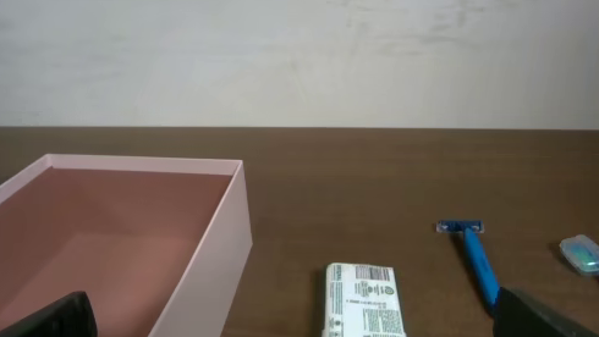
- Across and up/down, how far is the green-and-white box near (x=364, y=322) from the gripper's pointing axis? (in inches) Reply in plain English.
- The sideways and vertical offset from the gripper's axis to the green-and-white box near (x=364, y=322) is 2.1 in right and 5.2 in down.
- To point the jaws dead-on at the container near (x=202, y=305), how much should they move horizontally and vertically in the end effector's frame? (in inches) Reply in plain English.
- The in-plane displacement from the gripper axis to the container near (x=202, y=305) amounts to 2.1 in left and 4.5 in down.
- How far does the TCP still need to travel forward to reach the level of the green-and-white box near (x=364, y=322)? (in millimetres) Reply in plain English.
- Ignoring sideways offset, the green-and-white box near (x=364, y=322) is ahead of the fingertips along the gripper's pointing direction by 126 mm.
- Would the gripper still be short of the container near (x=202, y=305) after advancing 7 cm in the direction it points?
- yes
